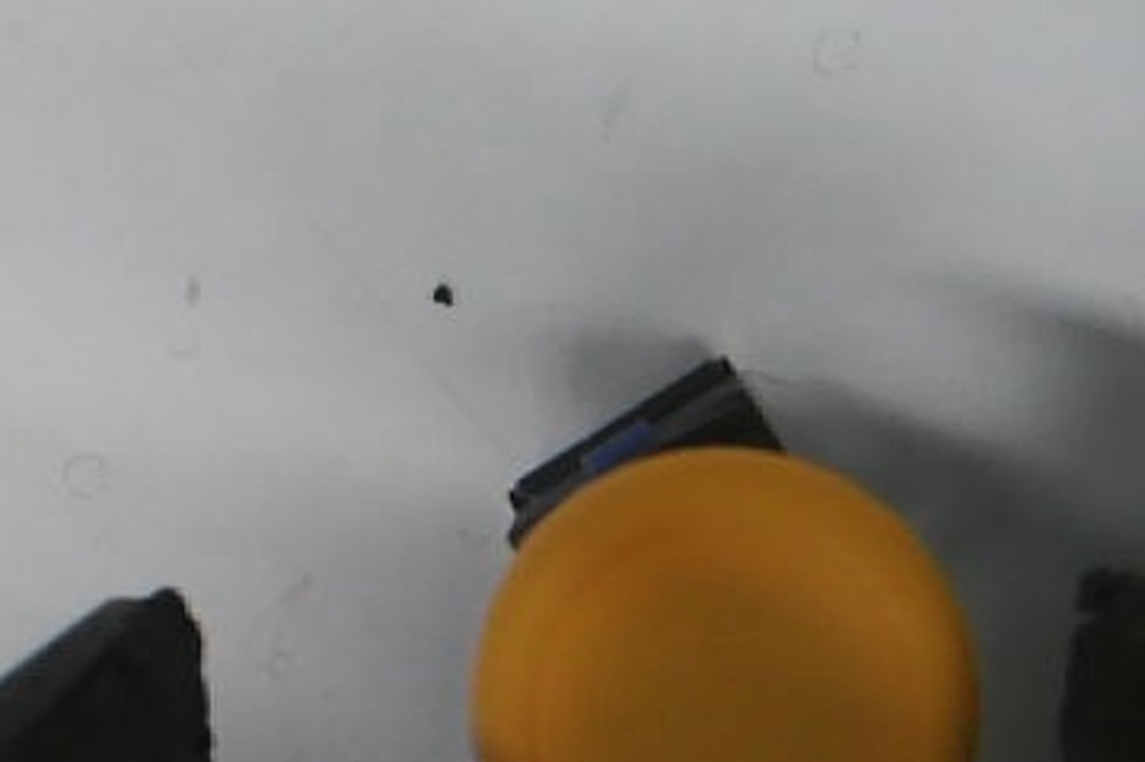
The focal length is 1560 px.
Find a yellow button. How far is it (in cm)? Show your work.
Location: (731, 706)
Edge pixels: (476, 704), (977, 704)
Size in the image = 977 - 476 = 501 px
Real size ≈ 3.8 cm
Depth = focal length * real size / size in the image = 1560 * 3.8 / 501 = 11.8 cm
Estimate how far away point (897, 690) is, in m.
0.116
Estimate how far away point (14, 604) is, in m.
0.194
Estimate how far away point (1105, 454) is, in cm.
19.0
